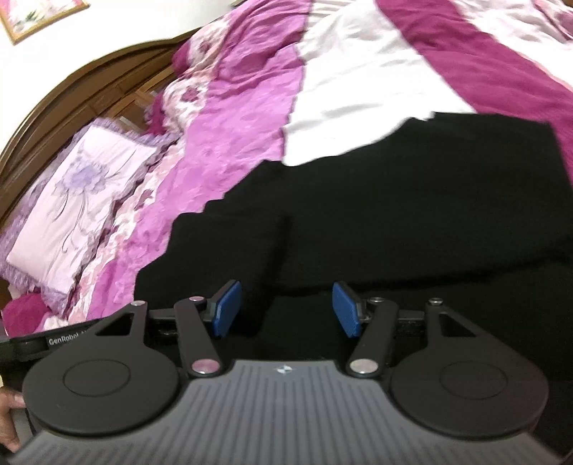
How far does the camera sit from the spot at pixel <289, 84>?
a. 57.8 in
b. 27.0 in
b. 27.0 in
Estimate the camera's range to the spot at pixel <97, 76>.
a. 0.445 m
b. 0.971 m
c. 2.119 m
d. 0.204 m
b. 0.971 m
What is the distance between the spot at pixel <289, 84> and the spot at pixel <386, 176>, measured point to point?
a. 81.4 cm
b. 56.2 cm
b. 56.2 cm
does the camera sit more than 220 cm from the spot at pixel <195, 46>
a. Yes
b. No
b. No
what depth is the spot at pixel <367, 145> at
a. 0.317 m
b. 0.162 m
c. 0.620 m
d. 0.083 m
a. 0.317 m
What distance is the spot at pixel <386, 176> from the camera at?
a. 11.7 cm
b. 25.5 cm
b. 25.5 cm
